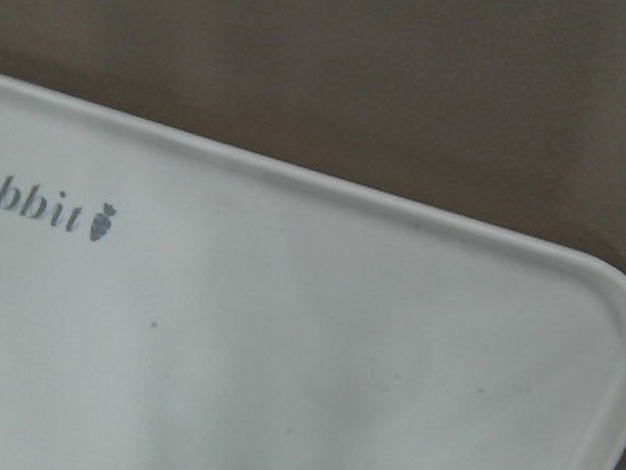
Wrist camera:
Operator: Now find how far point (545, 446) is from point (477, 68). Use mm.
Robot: 127 mm
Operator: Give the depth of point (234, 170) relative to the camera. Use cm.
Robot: 21 cm
